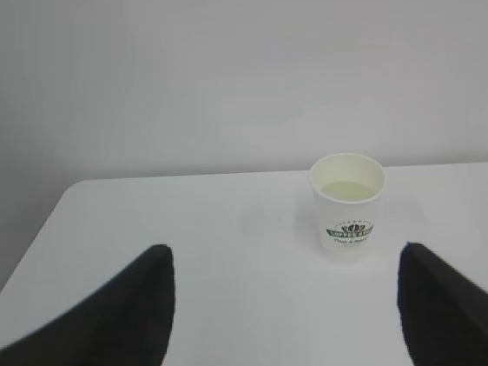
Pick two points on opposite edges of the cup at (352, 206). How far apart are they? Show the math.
Actual span ≈ 10.3 cm
Edges: (343, 153), (359, 245)
Apparent span = √((359 - 343)² + (245 - 153)²) = 93 px
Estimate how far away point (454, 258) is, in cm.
49.5
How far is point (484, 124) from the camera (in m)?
0.61
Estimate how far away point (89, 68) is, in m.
0.56
